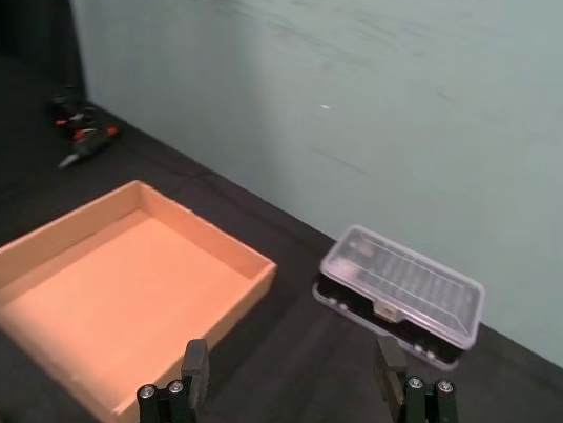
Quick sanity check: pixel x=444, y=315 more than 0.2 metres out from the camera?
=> Yep
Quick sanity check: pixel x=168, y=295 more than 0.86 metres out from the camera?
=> Nope
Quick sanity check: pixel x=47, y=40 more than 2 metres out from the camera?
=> Nope
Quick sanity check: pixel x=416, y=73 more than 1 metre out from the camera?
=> Nope
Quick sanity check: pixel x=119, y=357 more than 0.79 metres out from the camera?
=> Nope
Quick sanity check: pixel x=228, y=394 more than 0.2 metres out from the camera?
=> Yep
